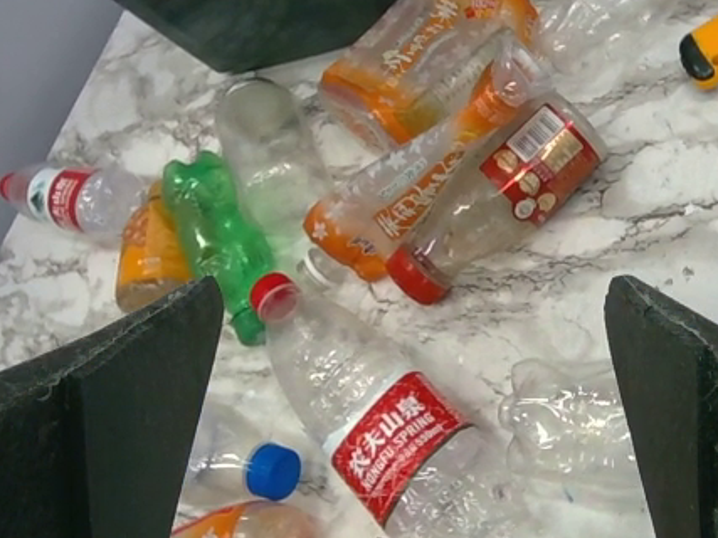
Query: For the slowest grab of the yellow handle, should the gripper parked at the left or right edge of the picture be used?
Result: left
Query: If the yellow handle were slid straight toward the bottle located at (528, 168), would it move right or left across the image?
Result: left
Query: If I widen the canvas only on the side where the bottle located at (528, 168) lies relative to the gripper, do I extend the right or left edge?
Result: right
